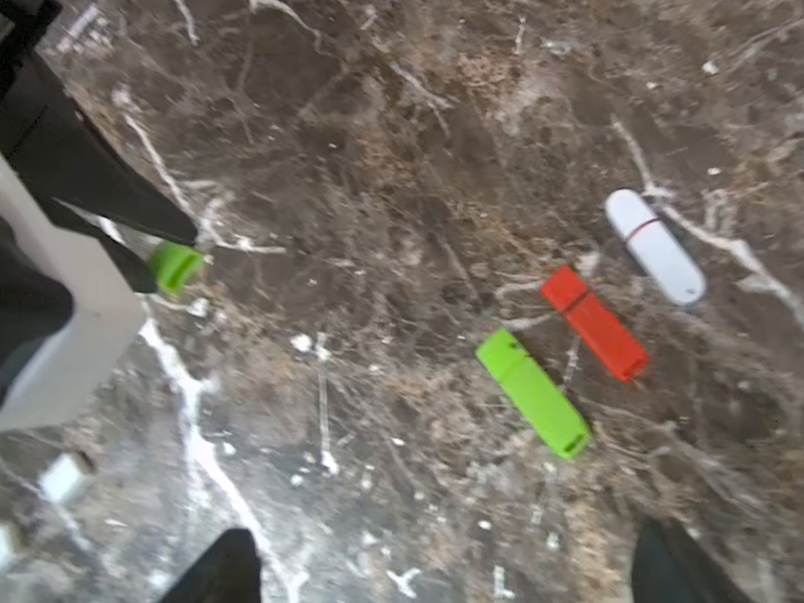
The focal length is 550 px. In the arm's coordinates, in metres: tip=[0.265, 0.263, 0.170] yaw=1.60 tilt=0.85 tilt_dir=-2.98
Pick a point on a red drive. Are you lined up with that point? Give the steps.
Red drive: pixel (608, 336)
Spot straight below the gripper: (507, 505)
Offset right in the picture ≈ 0.048 m
Offset up in the picture ≈ 0.066 m
Picture right, in the arm's axes = (cos(yaw), sin(yaw)) = (cos(1.60), sin(1.60)) = (-0.029, 1.000)
Picture up, in the arm's axes = (-sin(yaw), cos(yaw)) = (-1.000, -0.029)
Move = offset right · picture right + offset up · picture up = 0.048 · (-0.029, 1.000) + 0.066 · (-1.000, -0.029) = (-0.067, 0.046) m
Target = tip + move = (0.265, 0.263) + (-0.067, 0.046) = (0.198, 0.309) m
Distance to move = √((-0.067)² + 0.046²) = 0.081 m
Lined up (within 0.02 m)? 0.081 ≥ 0.02, so no
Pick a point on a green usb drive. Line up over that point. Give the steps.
Green usb drive: pixel (553, 415)
Spot straight below the gripper: (507, 505)
Offset right in the picture ≈ 0.021 m
Offset up in the picture ≈ 0.034 m
Picture right, in the arm's axes = (cos(yaw), sin(yaw)) = (cos(1.60), sin(1.60)) = (-0.029, 1.000)
Picture up, in the arm's axes = (-sin(yaw), cos(yaw)) = (-1.000, -0.029)
Move = offset right · picture right + offset up · picture up = 0.021 · (-0.029, 1.000) + 0.034 · (-1.000, -0.029) = (-0.035, 0.020) m
Target = tip + move = (0.265, 0.263) + (-0.035, 0.020) = (0.230, 0.283) m
Distance to move = √((-0.035)² + 0.020²) = 0.040 m
Lined up before moving (within 0.02 m)? 0.040 ≥ 0.02, so no
